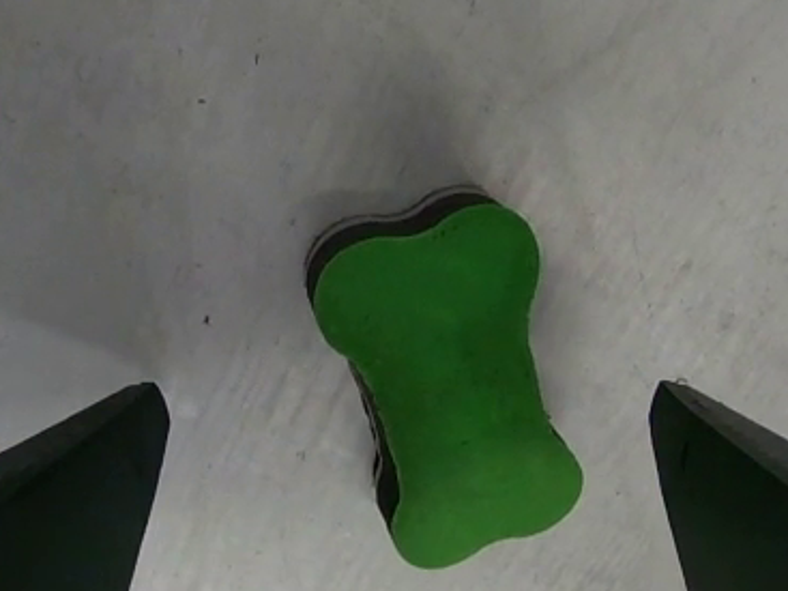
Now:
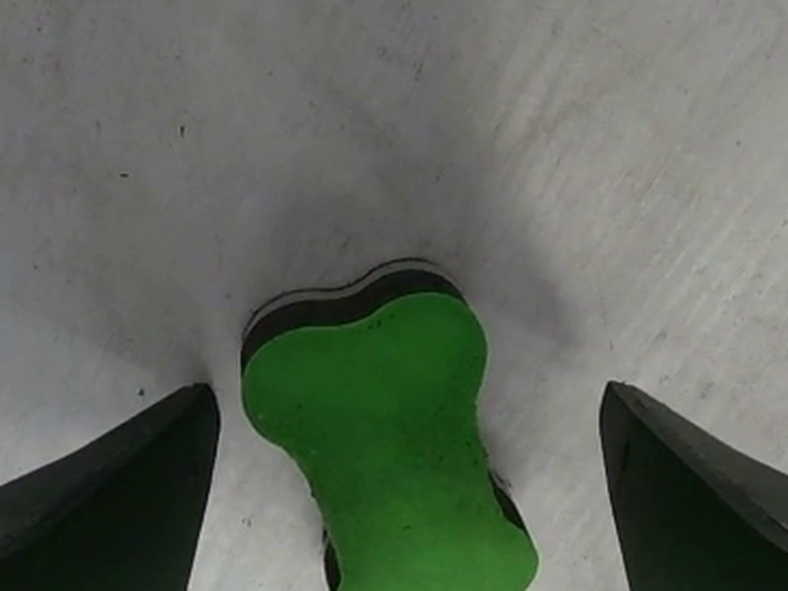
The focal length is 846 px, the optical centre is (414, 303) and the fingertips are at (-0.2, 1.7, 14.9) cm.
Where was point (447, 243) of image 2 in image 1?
[495, 172]
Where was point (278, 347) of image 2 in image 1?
[349, 257]
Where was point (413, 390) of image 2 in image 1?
[471, 302]
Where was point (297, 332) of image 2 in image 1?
[367, 242]
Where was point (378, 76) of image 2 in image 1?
[435, 9]
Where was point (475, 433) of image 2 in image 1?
[527, 345]
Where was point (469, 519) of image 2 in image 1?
[520, 433]
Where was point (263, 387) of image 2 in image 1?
[334, 299]
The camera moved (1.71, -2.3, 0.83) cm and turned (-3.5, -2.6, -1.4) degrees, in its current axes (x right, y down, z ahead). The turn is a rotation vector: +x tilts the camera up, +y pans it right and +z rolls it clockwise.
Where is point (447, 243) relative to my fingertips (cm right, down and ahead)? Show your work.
Same point in image 1: (495, 172)
Lens distortion: small
Without the rotation = (495, 172) rotated by (3.5, 2.6, 1.4) degrees = (539, 120)
Disparity in y = 120 - 243 = -123 px
Pixels from centre = 120 - 303 = -183 px
Depth = (focal length · move down - pixels from centre · move ahead) / disparity = (846 · (-2.3) - (-183) · 0.83) / (-123) = (-1945.8 - (-151.89)) / (-123) = -1793.91 / (-123) = 14.6 cm
Right of the camera = (x - centre x) · depth / focal length = (447 - 414) · 14.6 / 846 = 0.6 cm
Down from the camera = (y - centre y) · depth / focal length = (243 - 303) · 14.6 / 846 = -1.0 cm
From the fingertips = (right, down, depth) - fingertips = (0.6, -1.0, 14.6) - (-0.2, 1.7, 14.9) = (0.8, -2.7, -0.3) cm
Between the fingers? no
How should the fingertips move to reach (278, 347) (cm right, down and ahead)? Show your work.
Same point in image 1: (349, 257)
Lens distortion: small
Without the rotation = (349, 257) rotated by (3.5, 2.6, 1.4) degrees = (389, 204)
Disparity in y = 204 - 347 = -143 px
Pixels from centre = 204 - 303 = -99 px
Depth = (focal length · move down - pixels from centre · move ahead) / disparity = (846 · (-2.3) - (-99) · 0.83) / (-143) = (-1945.8 - (-82.17)) / (-143) = -1863.63 / (-143) = 13.0 cm
Right of the camera = (x - centre x) · depth / focal length = (278 - 414) · 13.0 / 846 = -2.1 cm
Down from the camera = (y - centre y) · depth / focal length = (347 - 303) · 13.0 / 846 = 0.7 cm
From the fingertips = (right, down, depth) - fingertips = (-2.1, 0.7, 13.0) - (-0.2, 1.7, 14.9) = (-1.9, -1.0, -1.9) cm
Between the fingers? no
